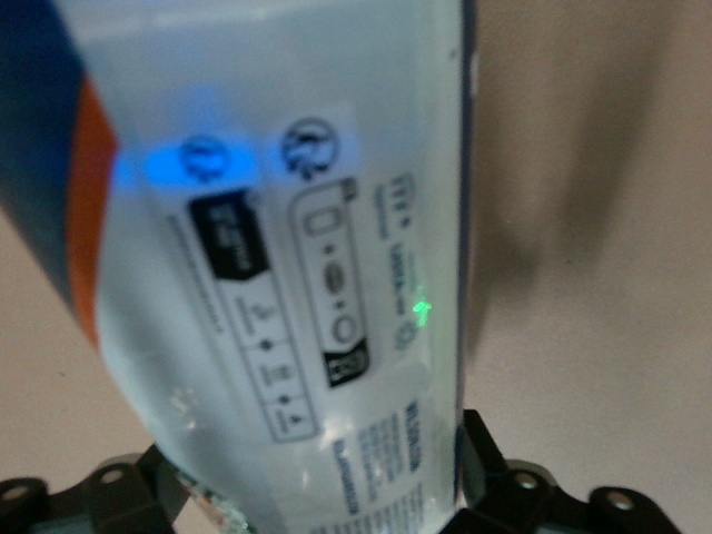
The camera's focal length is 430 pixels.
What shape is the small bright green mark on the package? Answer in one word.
Arrow
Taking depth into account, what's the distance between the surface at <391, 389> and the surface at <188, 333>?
4.3 centimeters.
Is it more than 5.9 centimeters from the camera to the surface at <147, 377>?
Yes.
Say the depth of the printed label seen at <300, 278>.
7.0 centimeters.
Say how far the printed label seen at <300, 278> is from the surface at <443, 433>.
7.0 centimeters.
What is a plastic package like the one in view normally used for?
It is used to hold and protect a product.
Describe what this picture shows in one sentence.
A pale plastic package with dark printed symbols and an orange and dark blue section is seen close up between black gripper parts, above a plain beige surface.
